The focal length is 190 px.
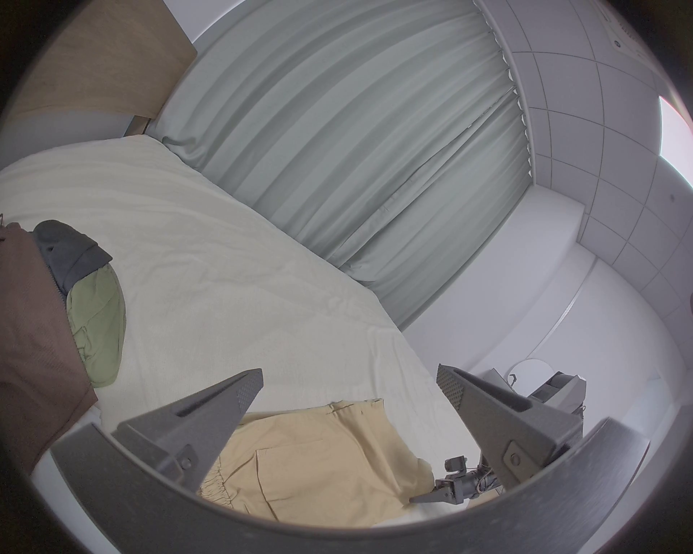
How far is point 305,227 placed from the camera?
116.3 centimetres

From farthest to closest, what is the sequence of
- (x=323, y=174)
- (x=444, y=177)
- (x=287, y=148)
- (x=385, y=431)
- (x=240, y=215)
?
1. (x=444, y=177)
2. (x=323, y=174)
3. (x=287, y=148)
4. (x=240, y=215)
5. (x=385, y=431)

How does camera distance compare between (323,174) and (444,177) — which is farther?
(444,177)

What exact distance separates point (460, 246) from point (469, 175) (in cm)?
73.3

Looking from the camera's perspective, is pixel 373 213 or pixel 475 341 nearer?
pixel 373 213

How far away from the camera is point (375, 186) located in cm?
116.5

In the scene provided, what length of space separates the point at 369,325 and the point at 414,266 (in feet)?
3.211

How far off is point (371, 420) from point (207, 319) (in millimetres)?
420

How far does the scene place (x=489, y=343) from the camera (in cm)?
168.0

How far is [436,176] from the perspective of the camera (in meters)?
1.204

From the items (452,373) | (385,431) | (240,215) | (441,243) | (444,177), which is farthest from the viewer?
(441,243)

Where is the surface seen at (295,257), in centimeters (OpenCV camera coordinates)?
(-25.2, -10.0, 90.9)

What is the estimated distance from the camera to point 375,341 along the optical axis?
0.832 metres

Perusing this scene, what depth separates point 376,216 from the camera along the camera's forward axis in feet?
4.143

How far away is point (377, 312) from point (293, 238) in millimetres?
746

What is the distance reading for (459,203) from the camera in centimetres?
144.1

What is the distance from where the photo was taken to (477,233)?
5.766 feet

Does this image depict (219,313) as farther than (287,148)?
No

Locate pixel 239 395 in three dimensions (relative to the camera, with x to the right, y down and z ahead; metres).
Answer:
(-0.048, 0.052, 0.068)

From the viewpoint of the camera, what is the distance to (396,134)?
977mm

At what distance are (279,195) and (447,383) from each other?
1142mm

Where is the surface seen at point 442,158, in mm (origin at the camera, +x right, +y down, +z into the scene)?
(691, -853, 1119)

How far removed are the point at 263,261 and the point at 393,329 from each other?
1.000m
